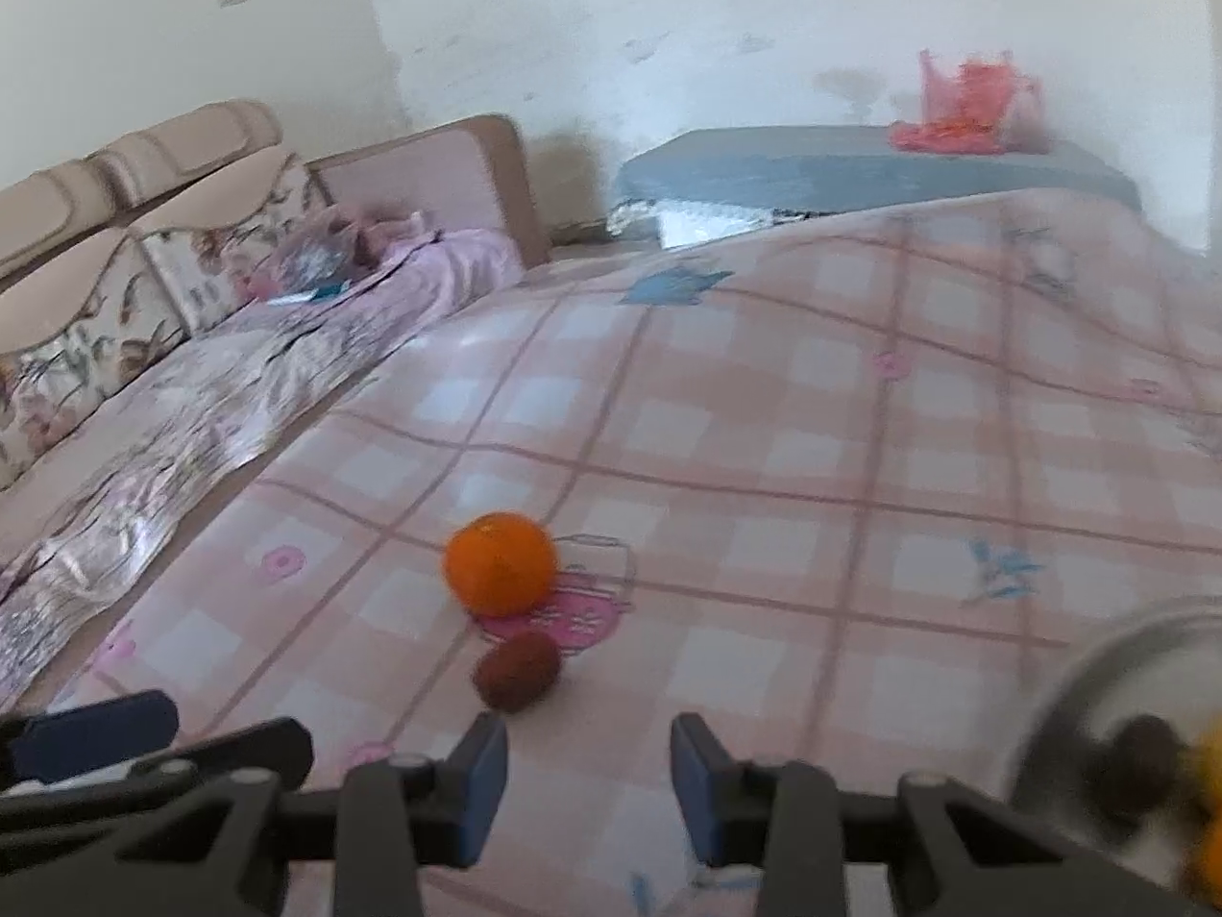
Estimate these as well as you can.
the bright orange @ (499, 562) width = 4 centimeters
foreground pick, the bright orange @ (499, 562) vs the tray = The tray
